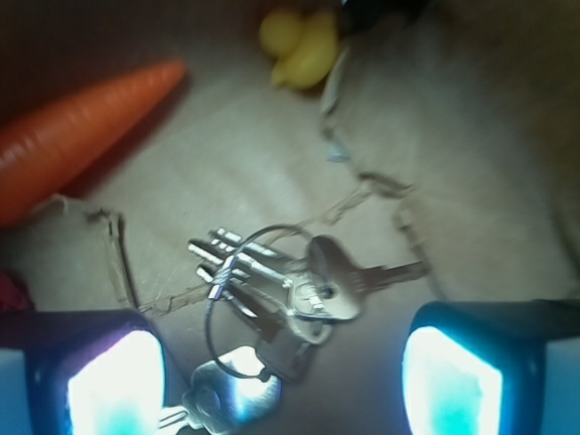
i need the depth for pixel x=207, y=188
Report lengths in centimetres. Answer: approximately 13.4 cm
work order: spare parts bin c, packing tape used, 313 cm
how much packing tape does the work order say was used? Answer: 313 cm
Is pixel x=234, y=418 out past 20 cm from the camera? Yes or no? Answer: no
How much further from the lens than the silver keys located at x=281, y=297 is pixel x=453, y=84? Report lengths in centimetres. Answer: approximately 2.4 cm
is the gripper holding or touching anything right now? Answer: no, the gripper is open and doesn't seem to be holding anything.
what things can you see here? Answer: there's a bunch of keys on a wire ring, an orange carrot, a yellow toy duck and the two gripper fingers on a brown, cardboard-like surface.
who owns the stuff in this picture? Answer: can't tell from the photo
